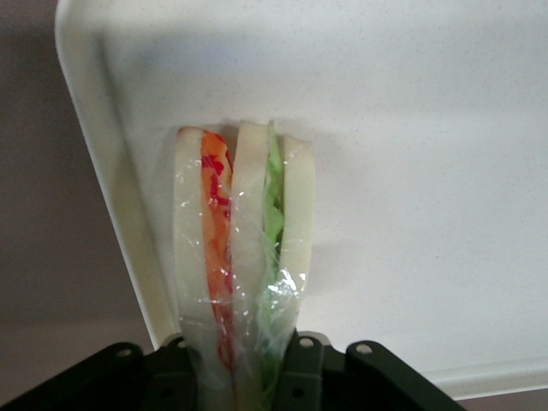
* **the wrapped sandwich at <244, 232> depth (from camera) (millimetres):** 108
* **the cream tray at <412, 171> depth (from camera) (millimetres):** 160
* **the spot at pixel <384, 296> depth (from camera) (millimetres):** 197
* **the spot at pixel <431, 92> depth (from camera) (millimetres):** 144
